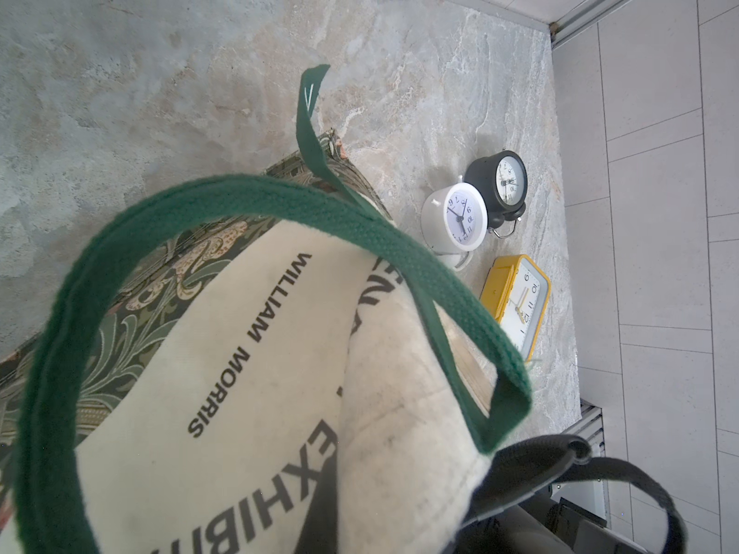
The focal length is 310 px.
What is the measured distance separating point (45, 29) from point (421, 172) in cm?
38.8

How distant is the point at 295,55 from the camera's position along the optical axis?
33.9 cm

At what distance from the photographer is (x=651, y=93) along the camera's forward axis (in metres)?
0.553

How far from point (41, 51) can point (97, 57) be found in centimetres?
3.5

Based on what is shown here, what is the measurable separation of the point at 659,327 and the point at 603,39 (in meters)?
0.483

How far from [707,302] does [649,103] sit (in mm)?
316

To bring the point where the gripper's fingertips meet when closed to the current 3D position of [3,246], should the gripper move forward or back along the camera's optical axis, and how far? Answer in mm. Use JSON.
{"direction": "forward", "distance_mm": 117}

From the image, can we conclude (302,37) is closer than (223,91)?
No

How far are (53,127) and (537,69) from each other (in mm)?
701

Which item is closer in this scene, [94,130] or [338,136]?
[94,130]

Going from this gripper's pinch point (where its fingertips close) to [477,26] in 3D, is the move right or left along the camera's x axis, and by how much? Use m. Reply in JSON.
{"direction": "right", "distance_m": 0.170}

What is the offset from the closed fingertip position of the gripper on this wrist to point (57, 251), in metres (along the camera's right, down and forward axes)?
(-0.240, -0.073, 0.134)

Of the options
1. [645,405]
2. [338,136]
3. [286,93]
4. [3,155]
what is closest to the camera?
[3,155]

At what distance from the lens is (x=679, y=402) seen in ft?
1.899

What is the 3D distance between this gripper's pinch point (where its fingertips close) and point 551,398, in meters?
0.649

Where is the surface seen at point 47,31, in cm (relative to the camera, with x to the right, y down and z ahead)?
(-25.1, -18.0, 22.8)

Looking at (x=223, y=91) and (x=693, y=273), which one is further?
(x=693, y=273)

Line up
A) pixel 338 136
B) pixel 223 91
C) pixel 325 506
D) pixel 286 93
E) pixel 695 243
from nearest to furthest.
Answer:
pixel 325 506 < pixel 223 91 < pixel 286 93 < pixel 338 136 < pixel 695 243

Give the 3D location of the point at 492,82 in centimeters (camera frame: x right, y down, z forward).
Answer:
(19.4, -29.1, 52.4)

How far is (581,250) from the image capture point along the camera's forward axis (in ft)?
2.162

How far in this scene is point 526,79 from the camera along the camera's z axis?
0.576 m

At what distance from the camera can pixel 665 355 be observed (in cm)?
58.3

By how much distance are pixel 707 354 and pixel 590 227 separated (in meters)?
0.259

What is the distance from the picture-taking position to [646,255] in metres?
0.585

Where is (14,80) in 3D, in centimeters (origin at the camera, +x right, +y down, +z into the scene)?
(-26.7, -13.9, 21.7)

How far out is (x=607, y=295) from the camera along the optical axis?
2.090 ft

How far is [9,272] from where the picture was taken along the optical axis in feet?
0.696
